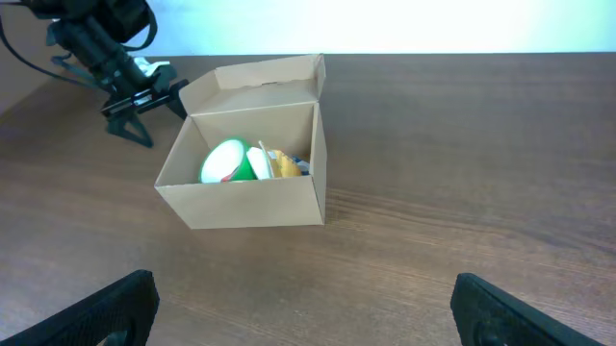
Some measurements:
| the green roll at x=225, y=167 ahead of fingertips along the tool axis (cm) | 31.0 |
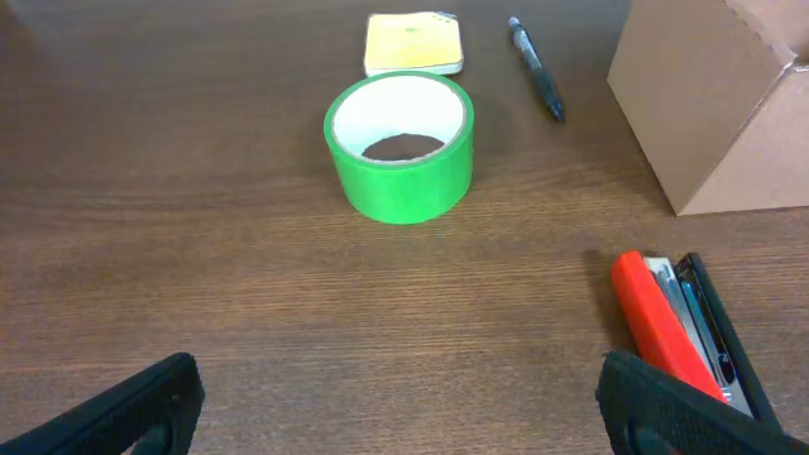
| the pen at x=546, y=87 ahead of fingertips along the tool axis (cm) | 25.3 |
